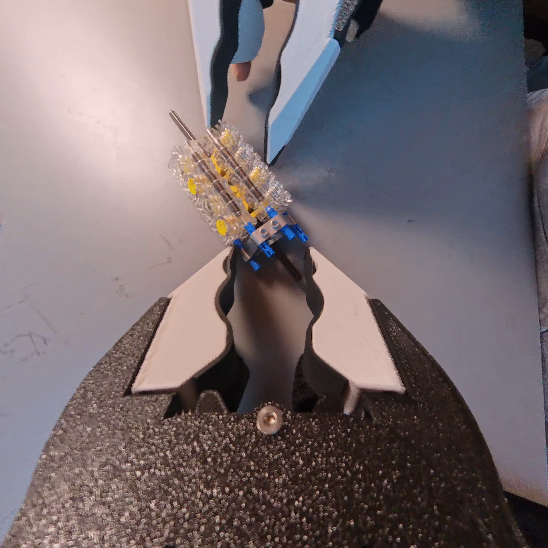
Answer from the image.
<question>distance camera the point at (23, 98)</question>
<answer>approx. 16.5 centimetres</answer>
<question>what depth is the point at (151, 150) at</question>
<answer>approx. 16.4 centimetres</answer>
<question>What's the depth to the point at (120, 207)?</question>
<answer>approx. 15.6 centimetres</answer>
